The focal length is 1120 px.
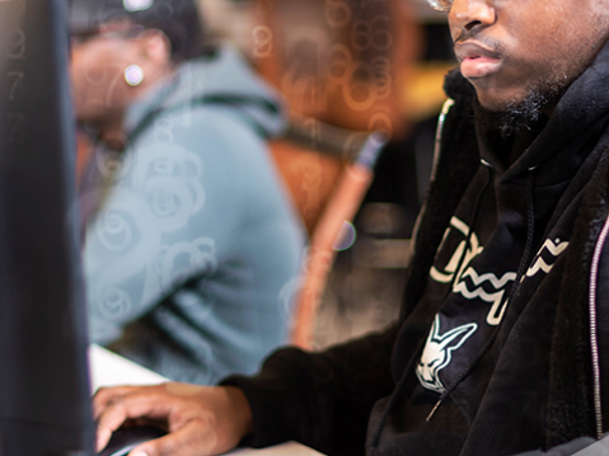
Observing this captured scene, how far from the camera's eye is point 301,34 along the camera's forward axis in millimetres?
3304

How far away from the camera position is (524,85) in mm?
1230

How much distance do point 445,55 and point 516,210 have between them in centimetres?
286

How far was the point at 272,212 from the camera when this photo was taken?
207cm

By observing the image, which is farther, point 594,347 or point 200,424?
point 200,424

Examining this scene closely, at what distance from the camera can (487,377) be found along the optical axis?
1.25m

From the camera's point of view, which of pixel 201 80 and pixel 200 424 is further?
pixel 201 80

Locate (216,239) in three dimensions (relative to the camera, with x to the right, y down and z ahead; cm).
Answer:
(-16, 2, 200)

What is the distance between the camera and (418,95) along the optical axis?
3.70 m

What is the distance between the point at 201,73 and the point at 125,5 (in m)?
0.20

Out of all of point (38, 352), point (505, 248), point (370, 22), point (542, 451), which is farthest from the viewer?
point (370, 22)

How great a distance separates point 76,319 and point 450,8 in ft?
2.16

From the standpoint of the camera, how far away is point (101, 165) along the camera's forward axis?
99.0 inches

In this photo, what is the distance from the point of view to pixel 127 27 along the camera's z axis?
7.00ft

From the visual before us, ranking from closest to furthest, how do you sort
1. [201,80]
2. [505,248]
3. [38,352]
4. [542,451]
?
1. [38,352]
2. [542,451]
3. [505,248]
4. [201,80]

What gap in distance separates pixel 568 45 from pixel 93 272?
0.99m

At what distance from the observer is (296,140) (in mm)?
2386

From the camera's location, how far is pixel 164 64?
2.17 metres

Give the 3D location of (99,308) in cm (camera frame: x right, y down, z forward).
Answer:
(-35, 14, 192)

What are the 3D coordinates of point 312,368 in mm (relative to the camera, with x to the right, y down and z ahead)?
(9, 180, 1460)

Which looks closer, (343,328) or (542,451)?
(542,451)

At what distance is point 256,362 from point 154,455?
76 cm

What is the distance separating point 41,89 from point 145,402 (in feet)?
2.19
